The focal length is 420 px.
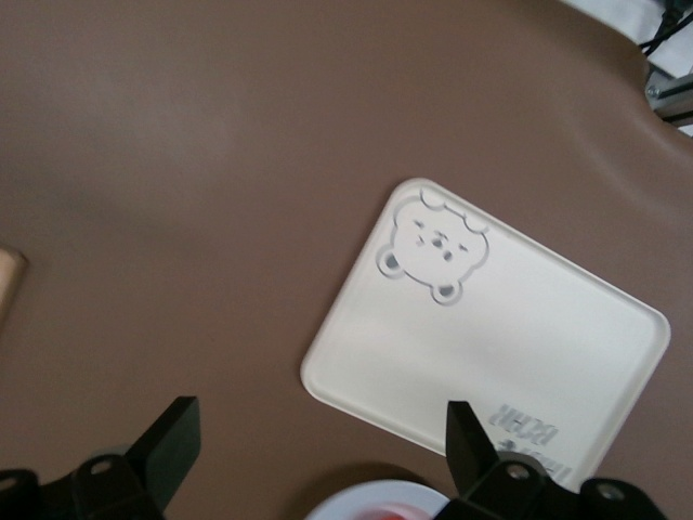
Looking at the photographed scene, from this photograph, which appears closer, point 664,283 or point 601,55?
point 601,55

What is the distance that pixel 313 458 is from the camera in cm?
47.8

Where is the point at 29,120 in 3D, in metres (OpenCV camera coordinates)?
(-0.314, -0.141, 0.408)

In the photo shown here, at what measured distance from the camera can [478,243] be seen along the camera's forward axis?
0.463m

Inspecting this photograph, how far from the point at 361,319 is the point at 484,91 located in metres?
0.279

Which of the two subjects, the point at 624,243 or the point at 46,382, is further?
the point at 624,243

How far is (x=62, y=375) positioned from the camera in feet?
1.443

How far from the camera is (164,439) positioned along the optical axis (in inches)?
4.78

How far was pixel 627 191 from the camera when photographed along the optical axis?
0.477 m

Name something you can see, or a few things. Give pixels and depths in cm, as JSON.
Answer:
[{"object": "plate", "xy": [380, 504], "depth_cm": 46.9}, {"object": "tray", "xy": [498, 337], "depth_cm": 47.7}]

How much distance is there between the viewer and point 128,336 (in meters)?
0.442

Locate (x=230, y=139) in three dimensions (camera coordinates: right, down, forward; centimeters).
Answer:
(-12.3, -12.9, 42.9)

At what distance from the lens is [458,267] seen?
18.28 inches

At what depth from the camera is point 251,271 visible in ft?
1.467

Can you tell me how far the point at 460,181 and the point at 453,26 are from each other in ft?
0.528

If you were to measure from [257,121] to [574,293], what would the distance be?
40.0 centimetres

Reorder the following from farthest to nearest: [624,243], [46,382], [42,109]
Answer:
[624,243] → [46,382] → [42,109]

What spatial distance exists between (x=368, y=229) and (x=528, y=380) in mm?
259
